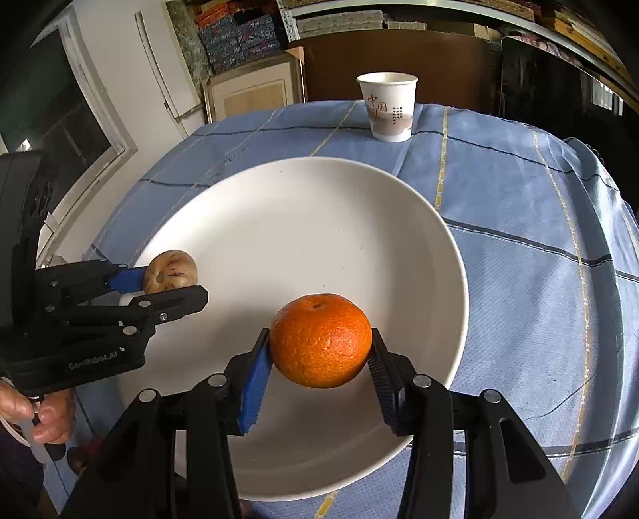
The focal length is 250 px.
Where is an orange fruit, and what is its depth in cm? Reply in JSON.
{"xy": [320, 339], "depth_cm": 9.6}
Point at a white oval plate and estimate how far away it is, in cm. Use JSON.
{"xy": [280, 231], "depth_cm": 20.3}
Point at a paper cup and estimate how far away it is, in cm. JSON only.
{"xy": [387, 92], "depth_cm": 21.2}
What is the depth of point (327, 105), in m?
0.37
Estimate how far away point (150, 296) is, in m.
0.12
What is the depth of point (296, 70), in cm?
83.9
